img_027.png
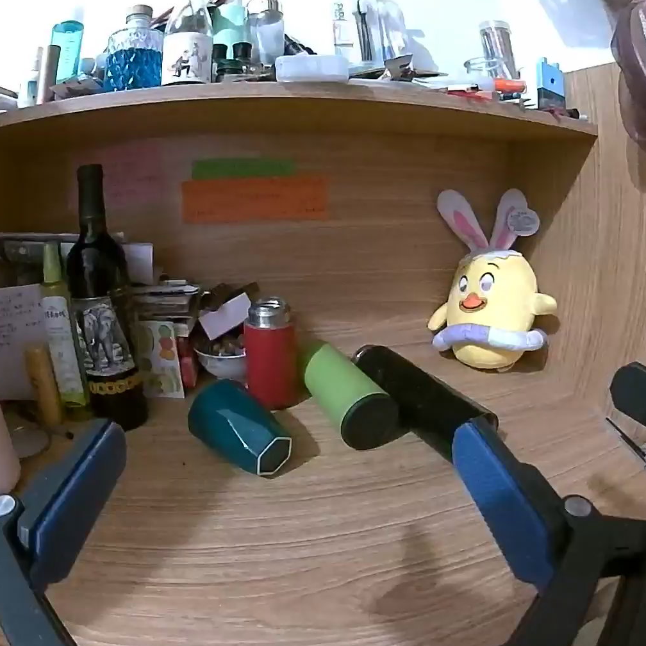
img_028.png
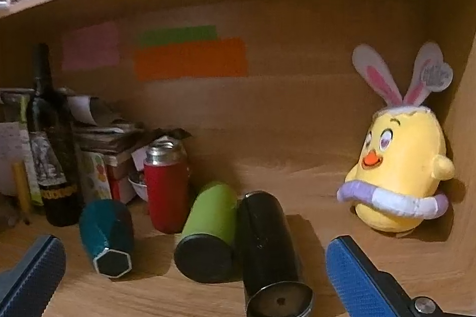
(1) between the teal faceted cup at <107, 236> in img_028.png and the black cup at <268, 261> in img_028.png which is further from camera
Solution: the teal faceted cup
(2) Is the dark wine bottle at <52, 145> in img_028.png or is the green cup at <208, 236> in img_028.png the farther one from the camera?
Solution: the dark wine bottle
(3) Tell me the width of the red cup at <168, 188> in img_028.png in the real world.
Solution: ~6.2 cm
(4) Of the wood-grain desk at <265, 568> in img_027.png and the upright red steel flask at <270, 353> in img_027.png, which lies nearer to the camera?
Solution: the wood-grain desk
